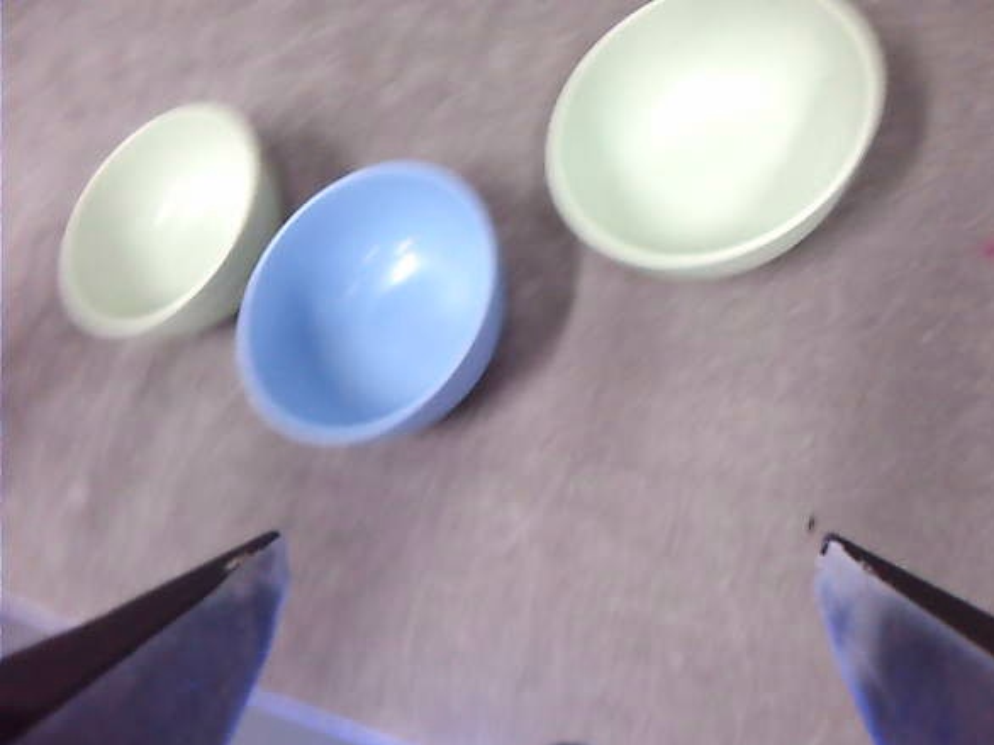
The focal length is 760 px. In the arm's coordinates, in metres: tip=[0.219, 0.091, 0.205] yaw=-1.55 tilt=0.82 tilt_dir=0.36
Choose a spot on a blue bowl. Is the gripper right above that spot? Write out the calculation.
Blue bowl: at (375, 296)
Going straight down, the gripper lands at: (717, 649)
Gap right in the image ~ -0.169 m
Gap up in the image ~ 0.186 m
Image right, in the arm's axes = (cos(yaw), sin(yaw)) = (cos(-1.55), sin(-1.55)) = (0.021, -1.000)
Image up, in the arm's axes = (-sin(yaw), cos(yaw)) = (1.000, 0.021)
Move = gap right * image right + gap up * image up = -0.169 * (0.021, -1.000) + 0.186 * (1.000, 0.021) = (0.182, 0.173) m
Goal = tip + move = (0.219, 0.091) + (0.182, 0.173) = (0.401, 0.264) m
Distance to move = sqrt(0.182**2 + 0.173**2) = 0.251 m
Lined up (within 0.02 m)? 0.251 >= 0.02, so no
